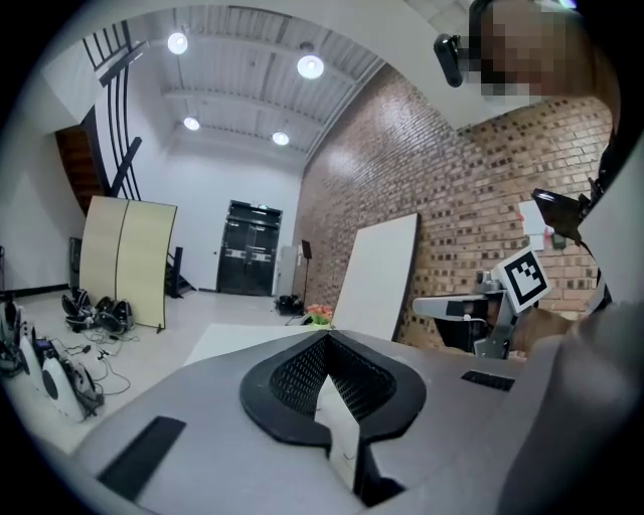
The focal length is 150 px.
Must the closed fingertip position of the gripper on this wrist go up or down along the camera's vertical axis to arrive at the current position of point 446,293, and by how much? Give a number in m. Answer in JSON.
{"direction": "down", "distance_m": 0.239}

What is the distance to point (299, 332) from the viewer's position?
899mm

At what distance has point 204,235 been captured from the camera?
14.219 ft

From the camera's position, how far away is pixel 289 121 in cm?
420.1

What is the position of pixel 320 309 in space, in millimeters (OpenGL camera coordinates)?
(-33, -335, -923)

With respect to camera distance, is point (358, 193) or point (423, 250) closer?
point (423, 250)

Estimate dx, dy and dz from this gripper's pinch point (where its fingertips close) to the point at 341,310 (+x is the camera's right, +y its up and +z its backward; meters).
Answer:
(0.179, -0.591, -1.630)

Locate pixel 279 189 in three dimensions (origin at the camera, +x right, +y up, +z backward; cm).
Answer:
(-184.3, 263.6, -561.0)

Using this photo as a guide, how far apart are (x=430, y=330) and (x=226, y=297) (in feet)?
16.919

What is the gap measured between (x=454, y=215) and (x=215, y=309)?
4.453m

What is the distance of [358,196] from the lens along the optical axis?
2249 mm

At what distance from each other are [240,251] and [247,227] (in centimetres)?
89.8

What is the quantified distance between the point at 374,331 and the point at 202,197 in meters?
6.210

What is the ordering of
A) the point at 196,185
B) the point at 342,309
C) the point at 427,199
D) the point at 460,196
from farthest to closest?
1. the point at 196,185
2. the point at 342,309
3. the point at 427,199
4. the point at 460,196

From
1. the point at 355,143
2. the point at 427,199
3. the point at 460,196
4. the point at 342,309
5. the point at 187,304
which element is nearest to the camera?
the point at 460,196

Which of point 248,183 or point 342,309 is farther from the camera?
point 248,183

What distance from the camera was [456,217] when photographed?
98.4cm

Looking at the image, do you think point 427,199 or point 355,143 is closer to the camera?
point 427,199

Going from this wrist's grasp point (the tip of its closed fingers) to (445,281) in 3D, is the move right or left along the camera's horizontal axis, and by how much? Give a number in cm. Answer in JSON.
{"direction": "right", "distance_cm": 93.8}

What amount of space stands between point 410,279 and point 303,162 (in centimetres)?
666.1

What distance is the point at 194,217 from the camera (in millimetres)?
4130

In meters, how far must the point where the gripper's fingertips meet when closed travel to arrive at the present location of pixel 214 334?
0.881

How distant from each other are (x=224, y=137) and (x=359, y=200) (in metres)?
6.341

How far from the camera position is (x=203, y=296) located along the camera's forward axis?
3.751m

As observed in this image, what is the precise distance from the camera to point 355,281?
173.0 centimetres

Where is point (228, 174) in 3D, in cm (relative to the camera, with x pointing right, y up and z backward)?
(-357.6, 301.7, -467.6)

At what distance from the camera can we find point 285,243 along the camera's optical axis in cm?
572.9
